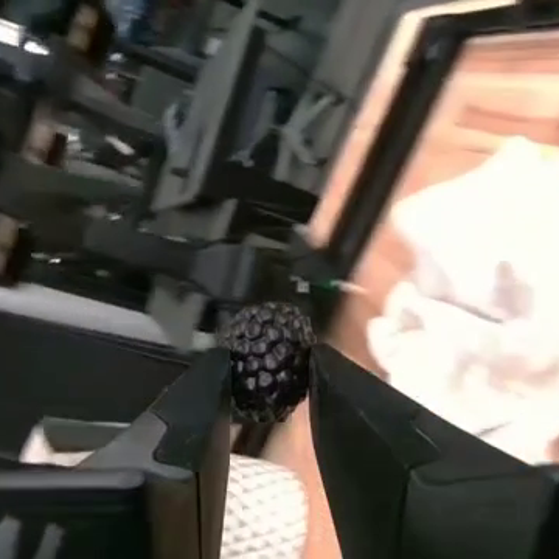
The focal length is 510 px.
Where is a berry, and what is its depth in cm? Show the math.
Pixel: (267, 336)
Edge pixels: (259, 304), (284, 418)
Span in the image = √((284 - 259)² + (418 - 304)²) = 117 px
Physical span ≈ 2.5 cm
Distance from the camera = focal length · physical span / span in the image = 510 · 2.5 / 117 = 10.9 cm
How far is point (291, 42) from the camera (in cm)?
382.1
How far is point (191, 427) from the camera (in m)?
0.069
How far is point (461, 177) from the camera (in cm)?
50.7
